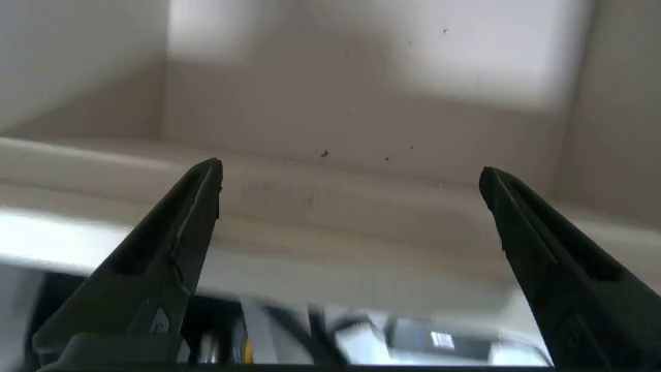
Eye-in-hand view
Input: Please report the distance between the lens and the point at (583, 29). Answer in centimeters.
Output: ~25.6 cm
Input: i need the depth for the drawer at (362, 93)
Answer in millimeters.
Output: ~276 mm
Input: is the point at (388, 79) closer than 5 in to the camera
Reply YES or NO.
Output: NO
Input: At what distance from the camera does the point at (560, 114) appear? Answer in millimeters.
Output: ~268 mm
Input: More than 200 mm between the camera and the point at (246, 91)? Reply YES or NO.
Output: YES
